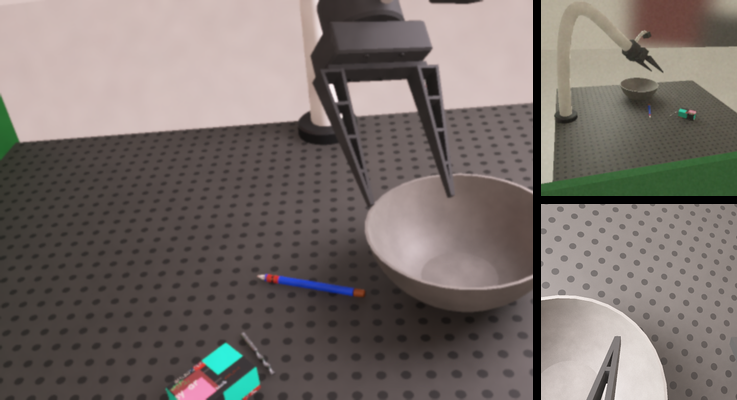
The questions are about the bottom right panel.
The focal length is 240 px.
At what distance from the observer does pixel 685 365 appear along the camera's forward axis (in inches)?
11.86

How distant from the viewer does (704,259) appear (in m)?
0.359

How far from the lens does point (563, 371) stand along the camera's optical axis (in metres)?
0.269

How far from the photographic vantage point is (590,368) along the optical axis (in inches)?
10.83

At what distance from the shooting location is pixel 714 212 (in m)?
0.394

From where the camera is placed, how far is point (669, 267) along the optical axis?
34.3 cm

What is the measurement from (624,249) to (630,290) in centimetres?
6.3

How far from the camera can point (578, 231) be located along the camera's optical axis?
332mm

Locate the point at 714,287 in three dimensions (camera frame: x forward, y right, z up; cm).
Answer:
(34.7, 11.3, 2.2)

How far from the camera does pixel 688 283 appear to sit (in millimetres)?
340

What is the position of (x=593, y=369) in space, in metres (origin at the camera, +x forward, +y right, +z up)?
(0.275, -0.052, -0.078)

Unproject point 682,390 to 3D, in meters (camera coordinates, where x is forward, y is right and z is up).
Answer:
(0.290, 0.055, -0.110)

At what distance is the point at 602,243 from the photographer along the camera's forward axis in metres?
0.334

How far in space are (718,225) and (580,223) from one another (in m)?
0.222
